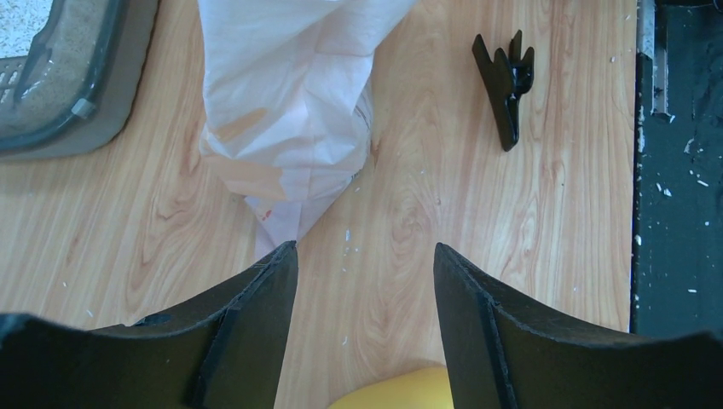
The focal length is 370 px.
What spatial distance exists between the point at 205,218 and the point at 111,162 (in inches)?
4.28

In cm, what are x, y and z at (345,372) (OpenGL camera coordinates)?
(-1.7, -12.1, -27.0)

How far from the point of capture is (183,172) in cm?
31.8

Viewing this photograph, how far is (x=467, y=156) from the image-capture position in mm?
298

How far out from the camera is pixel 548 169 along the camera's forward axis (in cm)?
29.0

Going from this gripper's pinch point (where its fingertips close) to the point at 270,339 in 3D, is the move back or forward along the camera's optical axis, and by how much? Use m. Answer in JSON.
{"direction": "back", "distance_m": 0.041}

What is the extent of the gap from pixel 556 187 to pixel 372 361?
0.636ft

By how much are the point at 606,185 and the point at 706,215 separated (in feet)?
0.229

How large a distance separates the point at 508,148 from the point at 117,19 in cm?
32.4

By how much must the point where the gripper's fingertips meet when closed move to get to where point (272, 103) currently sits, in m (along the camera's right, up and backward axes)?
(-0.043, 0.066, -0.023)

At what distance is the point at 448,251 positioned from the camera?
13.6 centimetres

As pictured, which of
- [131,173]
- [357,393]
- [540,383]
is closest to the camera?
[540,383]

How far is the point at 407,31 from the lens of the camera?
0.330 metres

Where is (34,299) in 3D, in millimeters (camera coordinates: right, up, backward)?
(-279, -76, -304)

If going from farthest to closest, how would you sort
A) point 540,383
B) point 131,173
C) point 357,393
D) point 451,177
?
point 131,173, point 451,177, point 357,393, point 540,383

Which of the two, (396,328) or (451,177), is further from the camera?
(451,177)

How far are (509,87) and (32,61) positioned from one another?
0.341 metres

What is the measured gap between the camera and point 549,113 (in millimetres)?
300

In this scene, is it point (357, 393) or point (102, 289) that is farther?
point (102, 289)

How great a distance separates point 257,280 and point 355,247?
190 mm

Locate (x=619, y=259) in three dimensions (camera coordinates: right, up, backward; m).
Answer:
(0.186, -0.038, -0.270)

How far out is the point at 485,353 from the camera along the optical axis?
0.085 m

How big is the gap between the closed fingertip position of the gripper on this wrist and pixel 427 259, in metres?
0.143

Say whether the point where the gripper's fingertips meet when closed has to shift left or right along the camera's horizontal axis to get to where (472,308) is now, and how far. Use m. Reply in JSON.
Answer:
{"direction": "right", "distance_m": 0.028}

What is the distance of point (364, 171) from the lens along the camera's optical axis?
11.96 inches

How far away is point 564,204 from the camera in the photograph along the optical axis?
0.283 m

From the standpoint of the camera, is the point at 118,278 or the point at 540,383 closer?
the point at 540,383
